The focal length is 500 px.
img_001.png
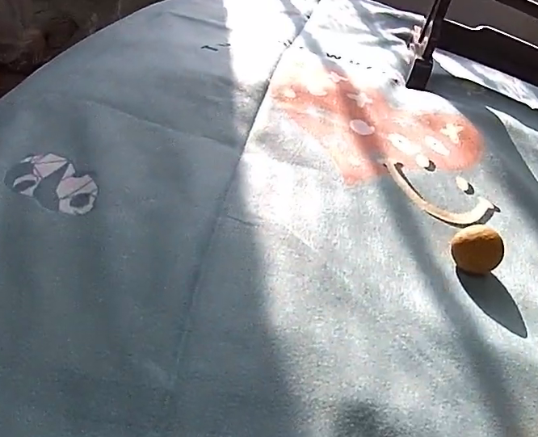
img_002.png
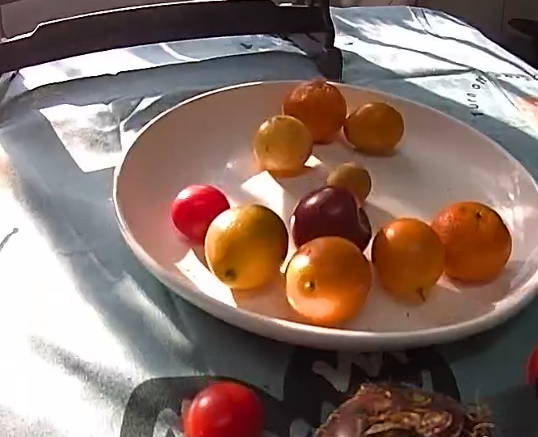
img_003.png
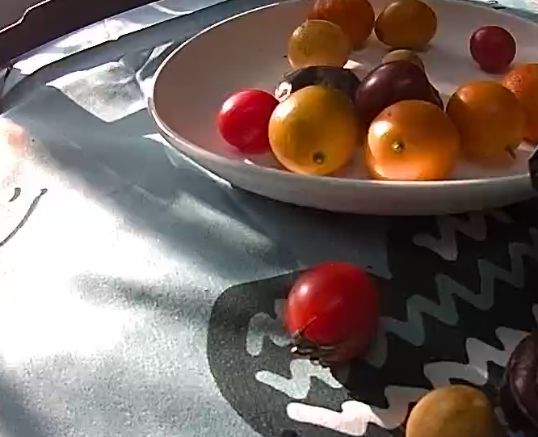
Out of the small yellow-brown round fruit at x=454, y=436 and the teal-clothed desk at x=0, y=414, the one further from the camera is the teal-clothed desk.
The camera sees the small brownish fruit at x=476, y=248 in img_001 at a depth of 23.1 cm.
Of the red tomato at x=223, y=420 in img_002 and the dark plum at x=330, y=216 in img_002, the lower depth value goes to the red tomato.
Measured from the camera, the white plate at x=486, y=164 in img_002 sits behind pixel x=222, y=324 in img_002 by 10.4 cm.
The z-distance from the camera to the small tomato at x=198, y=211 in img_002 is 25.6 cm.
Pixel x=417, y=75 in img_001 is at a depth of 42.7 cm.
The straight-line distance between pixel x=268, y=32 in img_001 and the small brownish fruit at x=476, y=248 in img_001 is 28.5 cm.
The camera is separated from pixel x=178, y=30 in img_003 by 41.5 cm.
